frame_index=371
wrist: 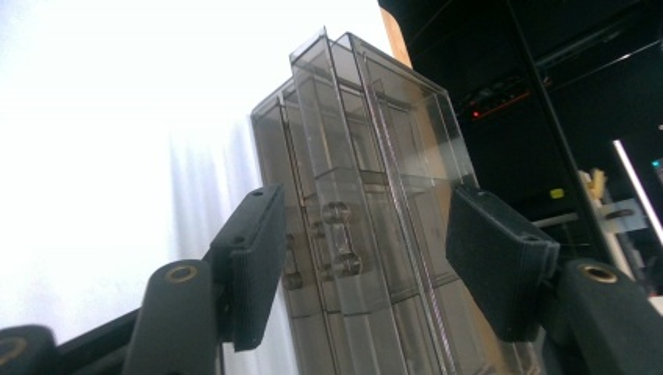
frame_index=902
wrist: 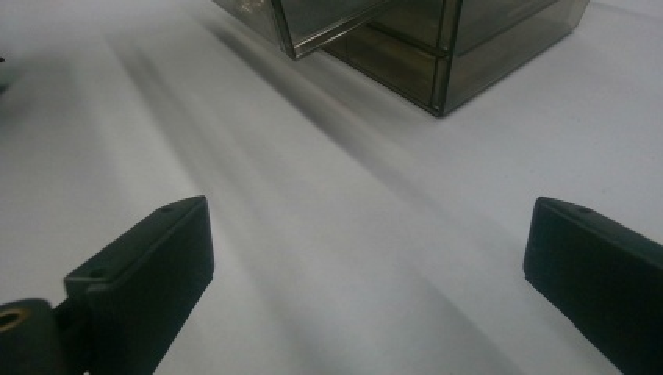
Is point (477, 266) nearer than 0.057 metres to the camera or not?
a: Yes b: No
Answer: b
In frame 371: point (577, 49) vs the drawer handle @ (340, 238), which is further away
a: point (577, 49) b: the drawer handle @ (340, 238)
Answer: a
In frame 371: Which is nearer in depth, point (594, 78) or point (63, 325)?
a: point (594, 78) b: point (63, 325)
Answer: b
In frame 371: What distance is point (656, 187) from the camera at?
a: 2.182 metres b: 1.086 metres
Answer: b
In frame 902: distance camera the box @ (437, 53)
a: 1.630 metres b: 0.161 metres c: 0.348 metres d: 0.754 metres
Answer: b
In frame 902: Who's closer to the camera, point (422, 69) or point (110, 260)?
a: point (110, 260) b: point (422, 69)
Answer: a
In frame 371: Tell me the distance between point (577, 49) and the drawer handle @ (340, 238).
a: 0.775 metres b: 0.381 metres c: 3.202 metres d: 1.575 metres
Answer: d
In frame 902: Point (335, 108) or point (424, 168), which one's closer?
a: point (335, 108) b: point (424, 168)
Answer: b
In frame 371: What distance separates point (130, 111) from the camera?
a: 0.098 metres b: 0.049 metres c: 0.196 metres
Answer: c
